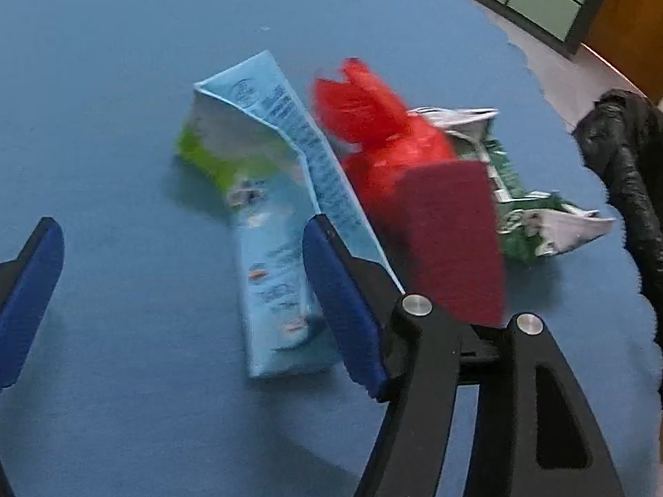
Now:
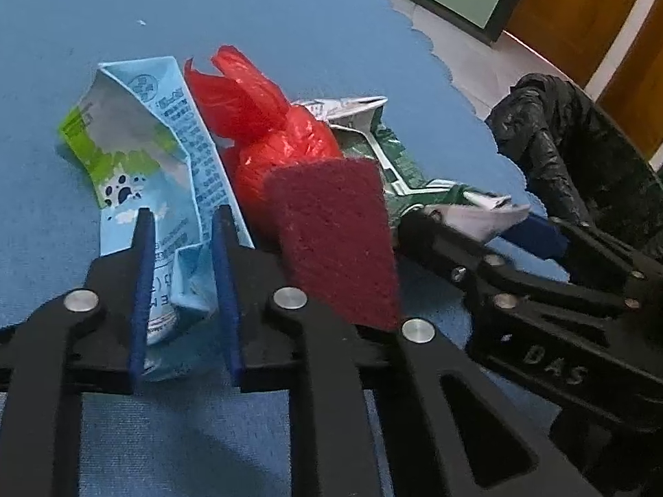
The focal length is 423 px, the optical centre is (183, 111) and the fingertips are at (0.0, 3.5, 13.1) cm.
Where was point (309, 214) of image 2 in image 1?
[432, 215]
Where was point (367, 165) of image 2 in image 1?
[482, 171]
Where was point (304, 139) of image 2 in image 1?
[426, 144]
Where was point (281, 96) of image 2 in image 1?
[403, 104]
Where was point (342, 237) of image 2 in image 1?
[461, 238]
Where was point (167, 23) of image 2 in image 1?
[271, 31]
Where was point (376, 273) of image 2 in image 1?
[489, 273]
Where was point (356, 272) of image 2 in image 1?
[472, 271]
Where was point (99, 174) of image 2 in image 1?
[223, 181]
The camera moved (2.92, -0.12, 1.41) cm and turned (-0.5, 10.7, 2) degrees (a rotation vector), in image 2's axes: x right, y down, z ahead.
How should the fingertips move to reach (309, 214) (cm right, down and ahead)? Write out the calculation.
Same point in image 1: (432, 215)
Lens distortion: too large to triangulate
Depth ~ 13.5 cm
Right of the camera ~ 4.3 cm
Down from the camera ~ 3.5 cm
Offset = (right, down, depth) - fingertips = (4.3, 3.5, 13.5) - (0.0, 3.5, 13.1) = (4.3, 0.0, 0.4) cm
Between the fingers? maybe
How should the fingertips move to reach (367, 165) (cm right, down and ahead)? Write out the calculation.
Same point in image 1: (482, 171)
Lens distortion: too large to triangulate
Depth ~ 14.2 cm
Right of the camera ~ 6.7 cm
Down from the camera ~ 1.9 cm
Offset = (right, down, depth) - fingertips = (6.7, 1.9, 14.2) - (0.0, 3.5, 13.1) = (6.7, -1.6, 1.1) cm
Between the fingers? no
